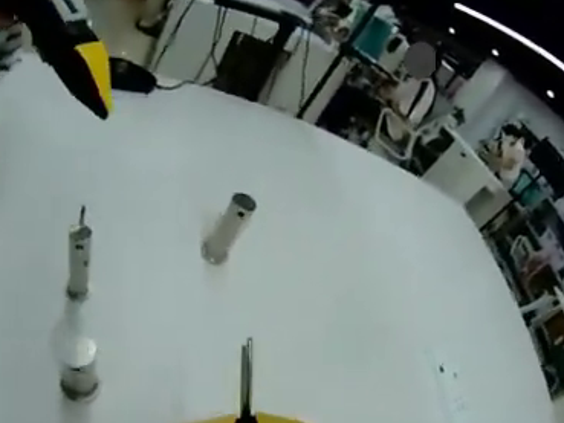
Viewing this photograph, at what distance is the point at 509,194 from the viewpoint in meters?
3.134

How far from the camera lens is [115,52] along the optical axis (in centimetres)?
224.3

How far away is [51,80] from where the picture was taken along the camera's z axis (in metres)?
0.345

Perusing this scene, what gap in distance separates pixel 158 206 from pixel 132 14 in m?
4.319

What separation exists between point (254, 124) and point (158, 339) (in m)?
0.388

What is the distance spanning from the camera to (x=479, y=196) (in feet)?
10.705

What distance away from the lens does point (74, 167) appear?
0.862 ft

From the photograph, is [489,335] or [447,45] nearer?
[489,335]

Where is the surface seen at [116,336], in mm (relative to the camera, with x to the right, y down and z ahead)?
(-108, 80, 182)

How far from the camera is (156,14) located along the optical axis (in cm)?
290.4

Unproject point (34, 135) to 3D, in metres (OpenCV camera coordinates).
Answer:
(-0.253, -0.096, 0.264)

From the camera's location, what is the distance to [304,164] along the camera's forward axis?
498 mm

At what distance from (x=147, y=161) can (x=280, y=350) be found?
231 millimetres

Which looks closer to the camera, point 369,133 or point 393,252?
point 393,252

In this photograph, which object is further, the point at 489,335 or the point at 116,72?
the point at 489,335

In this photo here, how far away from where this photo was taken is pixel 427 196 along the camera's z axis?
77.0cm

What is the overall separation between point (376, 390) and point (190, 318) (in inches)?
7.46
